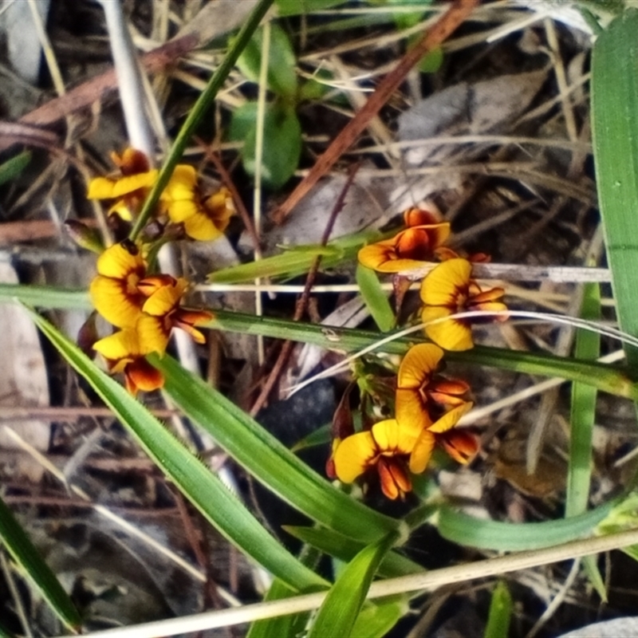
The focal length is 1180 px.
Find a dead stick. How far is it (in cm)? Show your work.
Pixel: (303, 298)
Edges: (253, 415), (356, 164)
Apparent size = √((356 - 253)² + (415 - 164)²) = 271 px
Real size ≈ 3.7 cm
Depth = focal length · real size / apparent size = 1180 · 3.7 / 271 = 16.1 cm
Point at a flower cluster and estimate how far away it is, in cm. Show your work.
Pixel: (133, 273)
Edges: (131, 390), (179, 165)
Apparent size = √((179 - 131)² + (390 - 165)²) = 230 px
Real size ≈ 2.5 cm
Depth = focal length · real size / apparent size = 1180 · 2.5 / 230 = 12.8 cm
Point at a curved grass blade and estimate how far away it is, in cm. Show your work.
Pixel: (187, 469)
Edges: (31, 311), (306, 588)
Apparent size = √((306 - 31)² + (588 - 311)²) = 390 px
Real size ≈ 4.5 cm
Depth = focal length · real size / apparent size = 1180 · 4.5 / 390 = 13.6 cm
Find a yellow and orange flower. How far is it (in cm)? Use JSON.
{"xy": [453, 301], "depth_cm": 12.8}
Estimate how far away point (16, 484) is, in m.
0.17
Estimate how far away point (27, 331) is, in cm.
16.6
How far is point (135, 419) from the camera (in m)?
0.14
